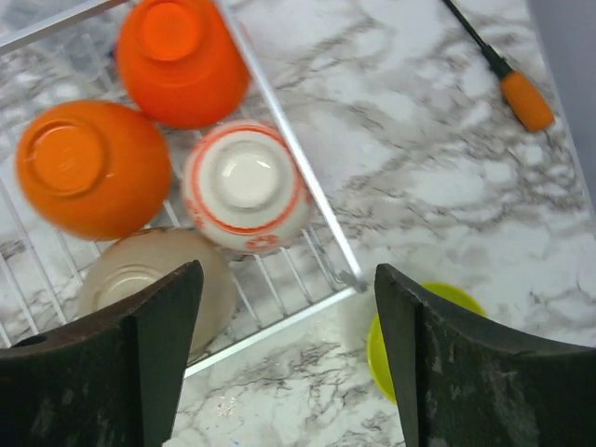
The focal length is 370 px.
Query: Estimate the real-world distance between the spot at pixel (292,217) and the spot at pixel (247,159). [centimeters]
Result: 5.5 cm
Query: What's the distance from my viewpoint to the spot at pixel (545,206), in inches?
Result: 15.0 in
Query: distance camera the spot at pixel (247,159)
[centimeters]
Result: 25.7 cm
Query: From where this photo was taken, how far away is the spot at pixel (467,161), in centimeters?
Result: 37.8 cm
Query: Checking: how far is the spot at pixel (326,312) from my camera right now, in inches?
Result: 14.1 in
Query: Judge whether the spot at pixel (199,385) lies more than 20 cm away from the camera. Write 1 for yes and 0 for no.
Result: 1
